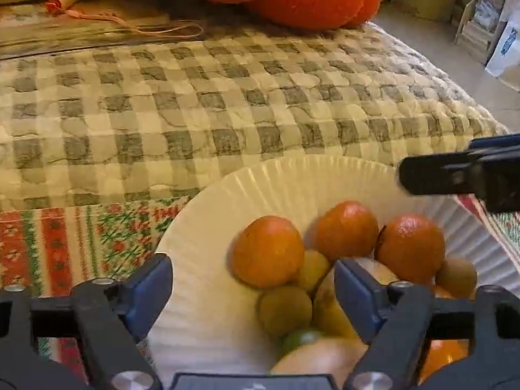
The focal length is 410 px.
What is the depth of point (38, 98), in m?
0.238
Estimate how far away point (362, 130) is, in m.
0.297
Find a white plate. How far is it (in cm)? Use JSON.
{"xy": [206, 330], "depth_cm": 18.0}
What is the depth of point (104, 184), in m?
0.227
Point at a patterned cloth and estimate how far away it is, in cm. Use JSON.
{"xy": [151, 121], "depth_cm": 24.7}
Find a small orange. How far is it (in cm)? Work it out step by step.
Pixel: (266, 256)
Edge pixels: (251, 285), (285, 219)
Size in the image = √((285 − 251)² + (285 − 219)²) = 74 px
Physical size ≈ 3.9 cm
Depth = focal length × physical size ÷ size in the image = 410 × 3.9 ÷ 74 = 21.6 cm
